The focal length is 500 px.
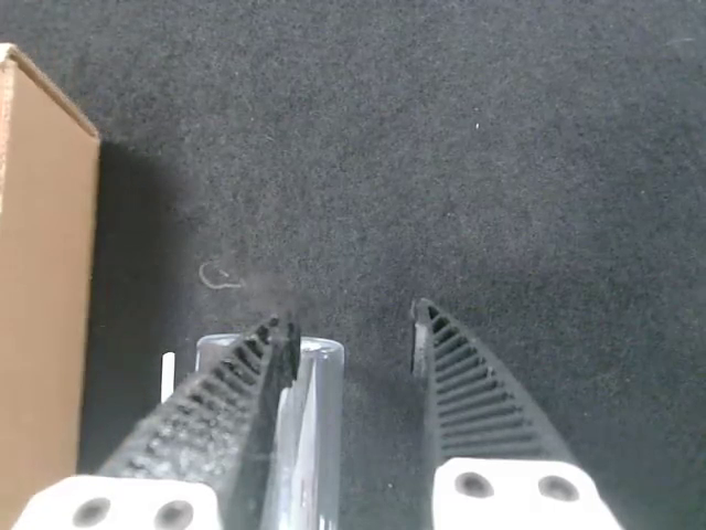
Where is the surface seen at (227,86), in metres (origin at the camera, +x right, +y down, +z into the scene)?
(-0.044, -0.065, 0.189)

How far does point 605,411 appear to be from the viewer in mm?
154

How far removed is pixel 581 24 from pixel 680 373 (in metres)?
0.125

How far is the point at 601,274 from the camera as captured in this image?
163 millimetres

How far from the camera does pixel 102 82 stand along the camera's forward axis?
19.3 centimetres

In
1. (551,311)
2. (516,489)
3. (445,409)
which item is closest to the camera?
(516,489)

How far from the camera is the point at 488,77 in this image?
181 millimetres

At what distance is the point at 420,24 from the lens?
18.8cm

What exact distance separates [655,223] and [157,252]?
0.169m

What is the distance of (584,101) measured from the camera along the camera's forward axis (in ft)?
0.579

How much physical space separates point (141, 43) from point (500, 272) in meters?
0.160

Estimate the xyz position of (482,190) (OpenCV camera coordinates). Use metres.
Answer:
(0.047, -0.023, 0.172)

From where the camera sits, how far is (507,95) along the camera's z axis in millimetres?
179

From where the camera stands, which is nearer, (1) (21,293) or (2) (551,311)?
(1) (21,293)

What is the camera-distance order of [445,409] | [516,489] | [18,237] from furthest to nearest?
[18,237] > [445,409] > [516,489]

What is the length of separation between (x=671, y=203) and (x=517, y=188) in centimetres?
5.0

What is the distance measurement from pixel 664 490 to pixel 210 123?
0.628 ft

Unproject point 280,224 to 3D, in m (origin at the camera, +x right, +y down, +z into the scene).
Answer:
(-0.023, -0.012, 0.175)

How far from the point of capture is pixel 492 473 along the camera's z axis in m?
0.081

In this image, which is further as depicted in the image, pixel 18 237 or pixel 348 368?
pixel 348 368

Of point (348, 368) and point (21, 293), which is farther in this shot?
point (348, 368)

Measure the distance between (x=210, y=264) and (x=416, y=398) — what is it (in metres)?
0.083

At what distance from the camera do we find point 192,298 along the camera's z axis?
0.172 metres
